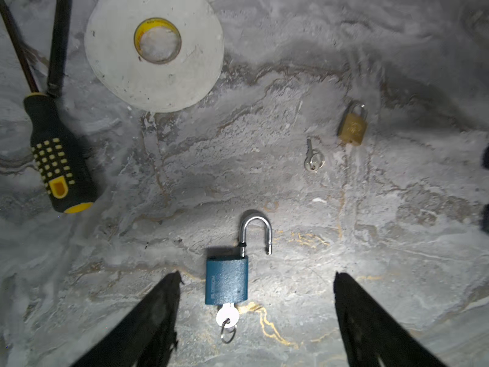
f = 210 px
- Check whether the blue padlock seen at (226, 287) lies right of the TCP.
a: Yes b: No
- b
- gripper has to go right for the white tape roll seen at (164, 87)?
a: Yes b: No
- b
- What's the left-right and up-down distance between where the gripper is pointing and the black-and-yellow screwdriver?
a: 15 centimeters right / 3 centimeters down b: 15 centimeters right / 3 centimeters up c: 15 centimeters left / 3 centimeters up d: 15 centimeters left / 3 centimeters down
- c
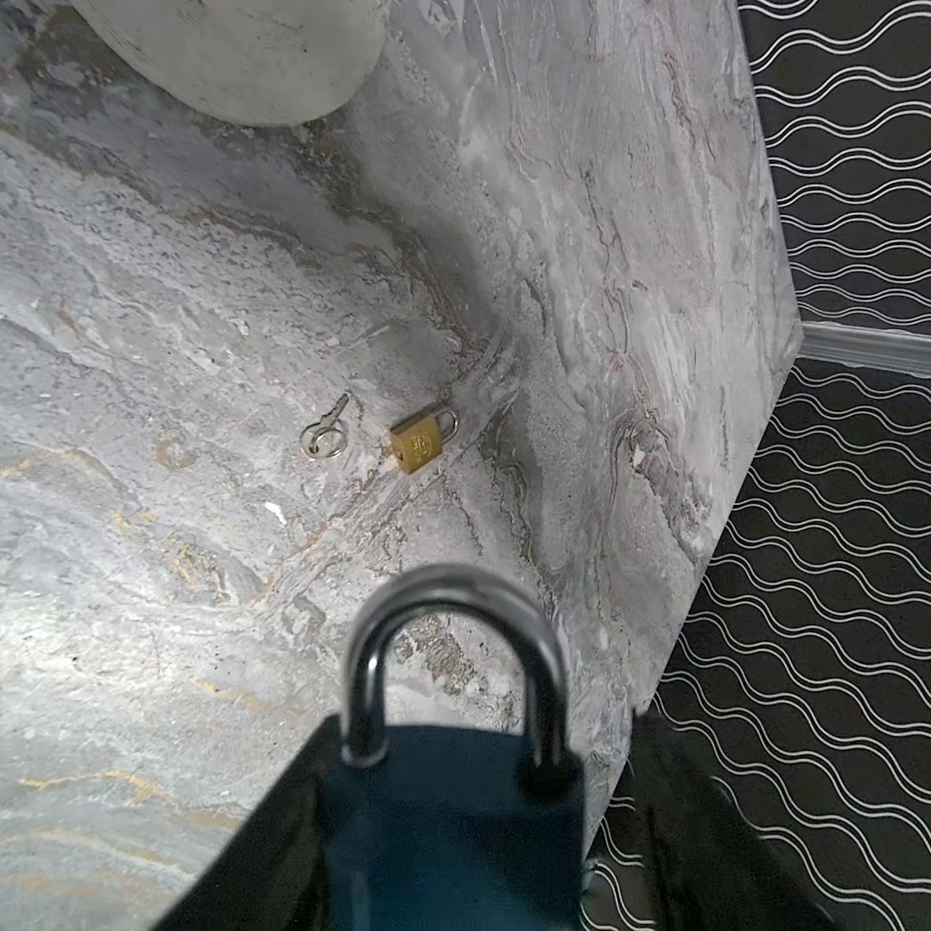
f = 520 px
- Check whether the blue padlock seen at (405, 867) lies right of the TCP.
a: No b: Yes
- a
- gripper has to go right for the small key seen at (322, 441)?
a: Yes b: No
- b
